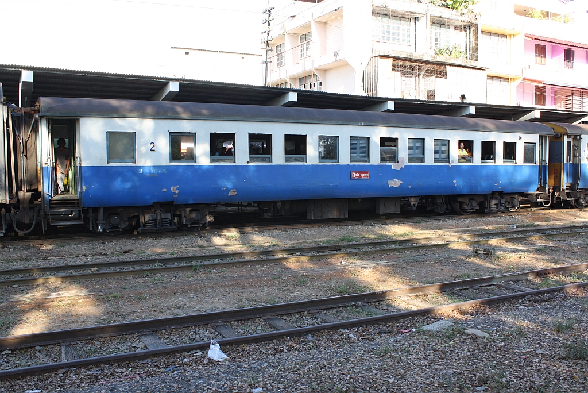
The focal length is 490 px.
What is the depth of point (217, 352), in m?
4.70
